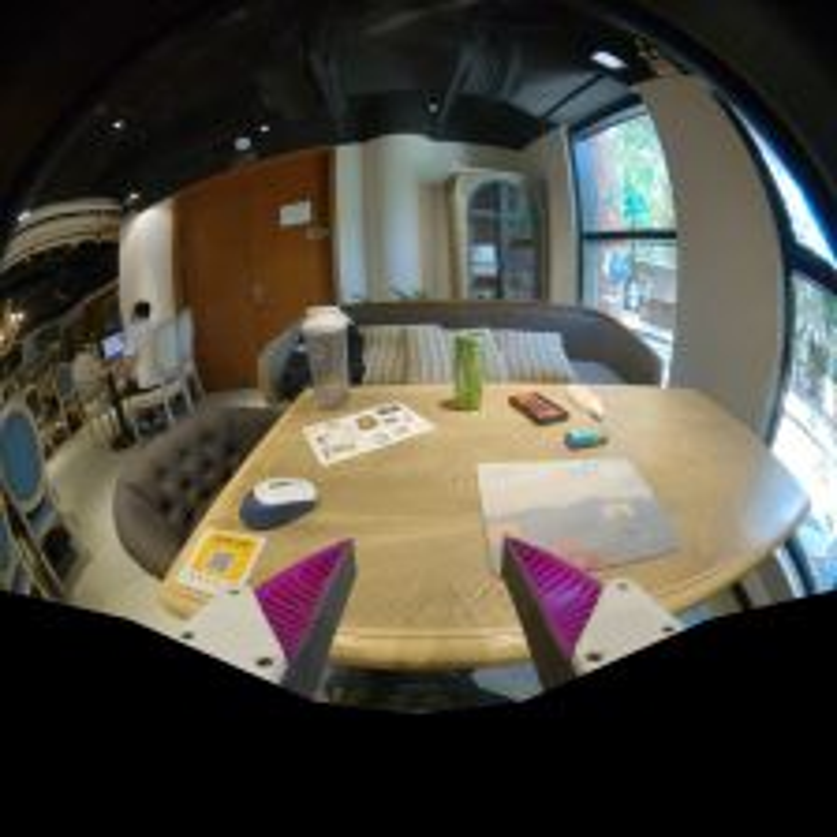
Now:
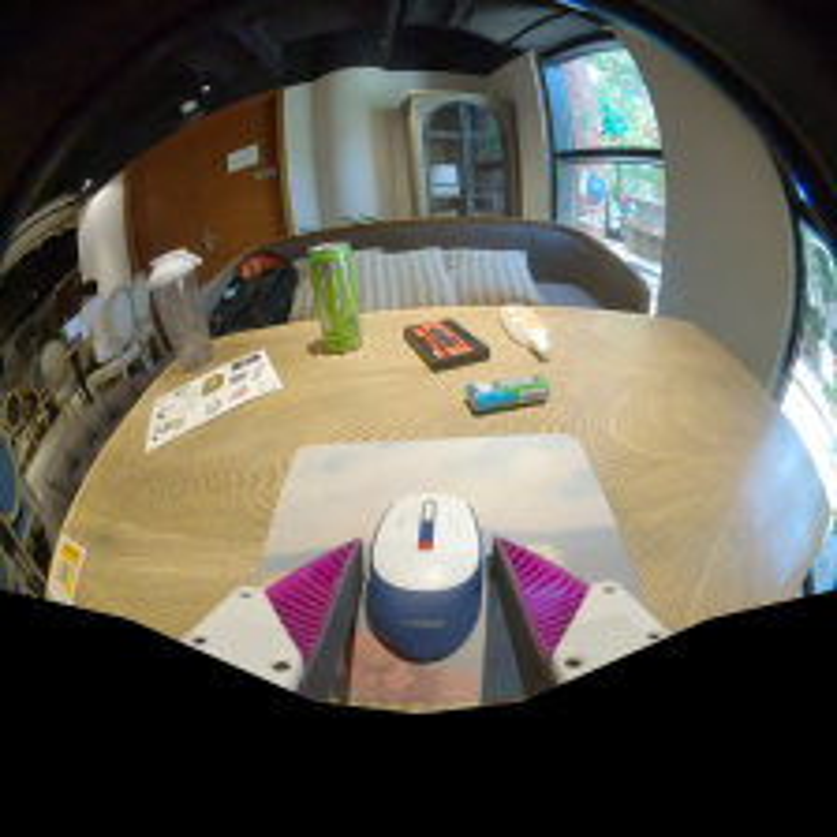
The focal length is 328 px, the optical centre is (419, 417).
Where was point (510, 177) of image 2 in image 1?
[540, 257]
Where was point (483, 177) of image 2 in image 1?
[515, 255]
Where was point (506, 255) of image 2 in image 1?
[545, 337]
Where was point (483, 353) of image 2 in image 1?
[565, 415]
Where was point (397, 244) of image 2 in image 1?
[454, 323]
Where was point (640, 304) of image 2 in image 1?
[655, 377]
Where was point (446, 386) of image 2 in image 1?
[550, 434]
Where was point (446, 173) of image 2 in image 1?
[485, 252]
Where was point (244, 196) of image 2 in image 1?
[295, 253]
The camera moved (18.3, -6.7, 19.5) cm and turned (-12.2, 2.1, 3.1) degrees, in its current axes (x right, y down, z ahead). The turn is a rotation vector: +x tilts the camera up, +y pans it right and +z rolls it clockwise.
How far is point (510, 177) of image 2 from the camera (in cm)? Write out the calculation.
In image 1: (540, 257)
Lens distortion: too large to triangulate
Depth ≈ 205.2 cm
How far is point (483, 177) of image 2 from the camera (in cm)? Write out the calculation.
In image 1: (515, 255)
Lens distortion: too large to triangulate
Depth ≈ 208.0 cm
